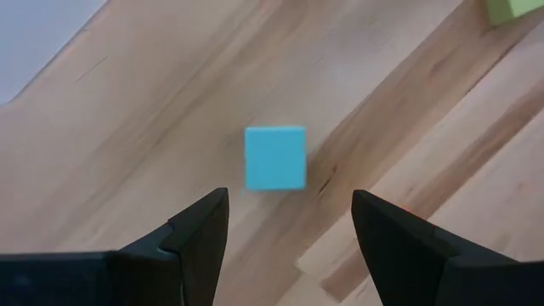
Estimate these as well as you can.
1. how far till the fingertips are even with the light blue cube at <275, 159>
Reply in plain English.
The along-axis distance from the fingertips to the light blue cube at <275, 159> works out to 28 mm.
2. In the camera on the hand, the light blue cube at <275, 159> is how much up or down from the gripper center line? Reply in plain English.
According to the wrist camera, the light blue cube at <275, 159> sits relative to the claw's center line at 8 mm up.
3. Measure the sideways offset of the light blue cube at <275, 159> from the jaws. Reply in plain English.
The lateral move that lines the hand up with the light blue cube at <275, 159> is 9 mm left.
